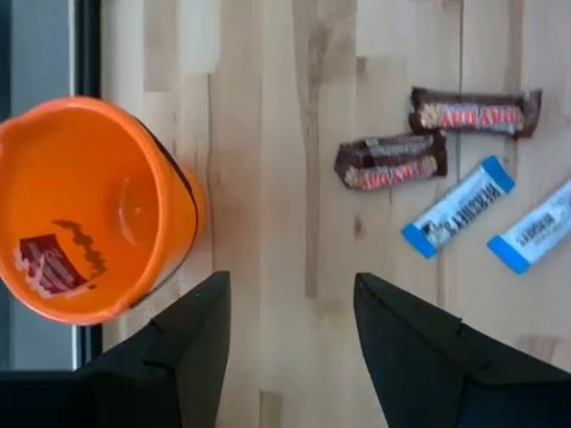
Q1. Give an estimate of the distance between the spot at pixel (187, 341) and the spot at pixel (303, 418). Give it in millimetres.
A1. 364 millimeters

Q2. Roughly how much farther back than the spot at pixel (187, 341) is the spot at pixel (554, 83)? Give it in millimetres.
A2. 266 millimeters

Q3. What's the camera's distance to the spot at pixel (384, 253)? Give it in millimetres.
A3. 362 millimeters

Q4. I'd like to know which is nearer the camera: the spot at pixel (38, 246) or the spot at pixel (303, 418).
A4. the spot at pixel (38, 246)

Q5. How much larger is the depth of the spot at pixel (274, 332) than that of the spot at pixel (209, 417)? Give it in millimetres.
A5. 307 millimeters

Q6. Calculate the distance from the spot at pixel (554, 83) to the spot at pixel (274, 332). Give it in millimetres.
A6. 319 millimeters

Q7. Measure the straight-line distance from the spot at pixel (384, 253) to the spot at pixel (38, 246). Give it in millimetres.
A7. 304 millimeters

